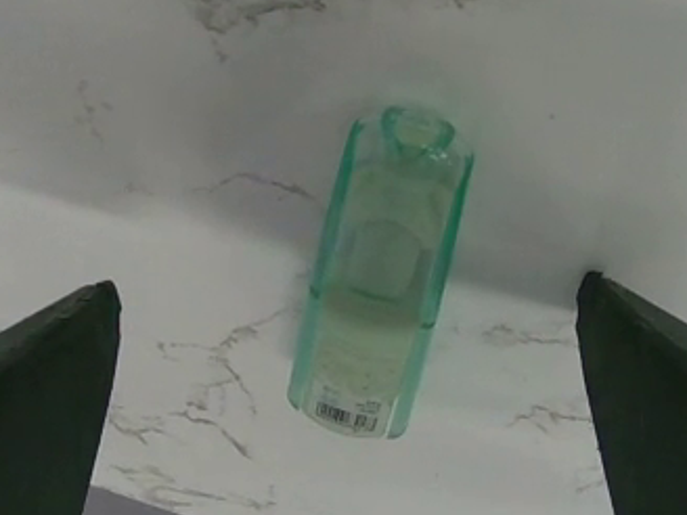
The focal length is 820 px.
> please estimate depth for the spot at [86, 204]
17.2 centimeters
> Give the depth of the spot at [237, 426] relative to the camera.
22.1 centimeters
> Who is nearer to the camera, the spot at [298, 283] or the spot at [237, 147]?
the spot at [237, 147]
> Range to the spot at [451, 269]?
15.6 centimeters
> Estimate the camera's range to the spot at [357, 231].
13.9 centimeters
> For this image, determine the depth of the spot at [419, 411].
19.3 centimeters
> Next, the distance between the spot at [237, 426] and the spot at [419, 411].
5.4 centimeters
